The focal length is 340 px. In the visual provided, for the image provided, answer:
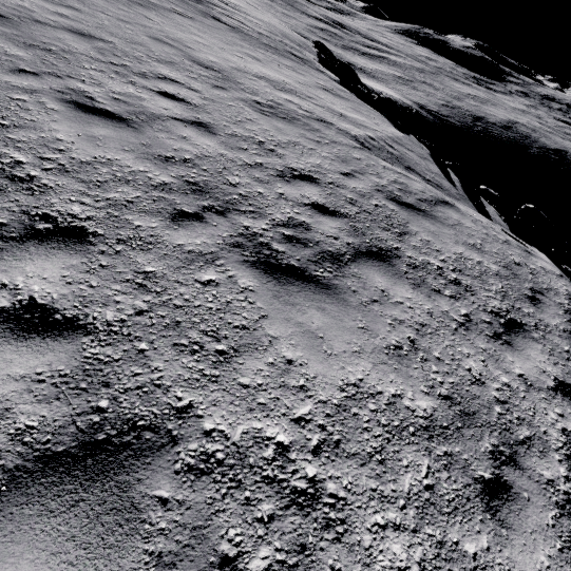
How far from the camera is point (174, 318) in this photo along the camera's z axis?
3.02 metres

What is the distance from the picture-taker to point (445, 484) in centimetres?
278

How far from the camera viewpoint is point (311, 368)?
124 inches

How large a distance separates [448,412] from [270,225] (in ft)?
9.90

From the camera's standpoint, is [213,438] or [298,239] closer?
[213,438]

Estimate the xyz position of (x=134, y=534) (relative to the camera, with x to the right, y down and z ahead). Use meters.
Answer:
(-0.84, 1.38, 1.93)

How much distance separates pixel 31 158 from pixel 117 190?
1001mm

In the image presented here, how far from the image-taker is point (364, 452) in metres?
2.74

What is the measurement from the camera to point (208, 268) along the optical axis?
3603 millimetres

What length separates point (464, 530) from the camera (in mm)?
2572

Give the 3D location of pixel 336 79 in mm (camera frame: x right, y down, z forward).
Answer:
(2706, -10988, 17604)

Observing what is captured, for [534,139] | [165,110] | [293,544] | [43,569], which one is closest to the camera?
[43,569]

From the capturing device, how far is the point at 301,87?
1169cm

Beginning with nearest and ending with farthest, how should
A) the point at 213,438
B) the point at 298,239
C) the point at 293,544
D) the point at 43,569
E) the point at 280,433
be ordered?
the point at 43,569, the point at 293,544, the point at 213,438, the point at 280,433, the point at 298,239

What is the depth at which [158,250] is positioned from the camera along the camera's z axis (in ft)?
11.6

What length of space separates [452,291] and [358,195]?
2.53 metres

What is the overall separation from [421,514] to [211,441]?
5.39 feet

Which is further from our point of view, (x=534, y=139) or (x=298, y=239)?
(x=534, y=139)

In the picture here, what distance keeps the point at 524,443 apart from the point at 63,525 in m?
3.87

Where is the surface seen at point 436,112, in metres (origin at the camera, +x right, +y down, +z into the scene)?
(31.05, -35.66, 67.91)

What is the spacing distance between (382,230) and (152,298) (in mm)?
3988

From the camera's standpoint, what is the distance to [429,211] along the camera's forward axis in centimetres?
709
